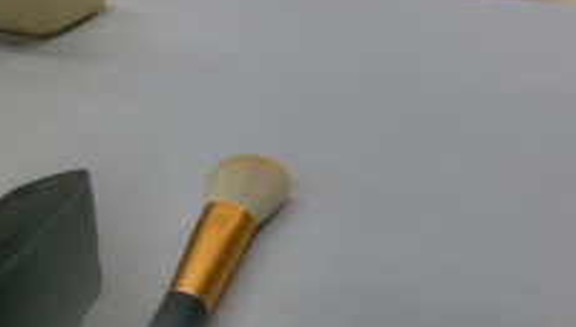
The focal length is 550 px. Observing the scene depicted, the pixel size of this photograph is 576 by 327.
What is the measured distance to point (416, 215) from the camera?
235 millimetres

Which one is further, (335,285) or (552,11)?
(552,11)

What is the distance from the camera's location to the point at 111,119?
320 mm

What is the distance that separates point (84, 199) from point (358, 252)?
0.493 ft

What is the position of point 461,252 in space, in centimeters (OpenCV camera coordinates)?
(6.9, 3.5, 21.5)

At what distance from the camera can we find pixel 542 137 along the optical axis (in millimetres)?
273

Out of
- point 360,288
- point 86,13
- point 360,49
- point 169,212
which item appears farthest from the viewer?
point 86,13

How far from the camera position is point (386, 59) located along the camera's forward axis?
1.162 ft

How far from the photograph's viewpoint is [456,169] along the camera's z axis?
257mm

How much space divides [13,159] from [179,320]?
163 millimetres

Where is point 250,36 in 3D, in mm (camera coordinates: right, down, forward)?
(-27, -93, 399)

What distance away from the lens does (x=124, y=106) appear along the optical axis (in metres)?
0.329

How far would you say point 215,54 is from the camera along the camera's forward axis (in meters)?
0.380

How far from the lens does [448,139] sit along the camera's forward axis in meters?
0.277

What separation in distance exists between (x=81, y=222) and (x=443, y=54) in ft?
1.023

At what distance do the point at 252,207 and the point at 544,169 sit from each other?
0.137 meters

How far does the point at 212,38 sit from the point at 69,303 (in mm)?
339

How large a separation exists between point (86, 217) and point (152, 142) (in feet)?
0.705

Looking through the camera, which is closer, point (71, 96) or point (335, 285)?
point (335, 285)

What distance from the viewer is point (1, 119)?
329 millimetres

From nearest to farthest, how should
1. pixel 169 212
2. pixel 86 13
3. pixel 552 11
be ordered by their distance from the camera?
pixel 169 212 < pixel 552 11 < pixel 86 13

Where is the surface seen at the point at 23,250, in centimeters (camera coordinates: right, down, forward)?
(-3.3, 1.1, 7.0)

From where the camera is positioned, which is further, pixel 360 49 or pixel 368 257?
pixel 360 49
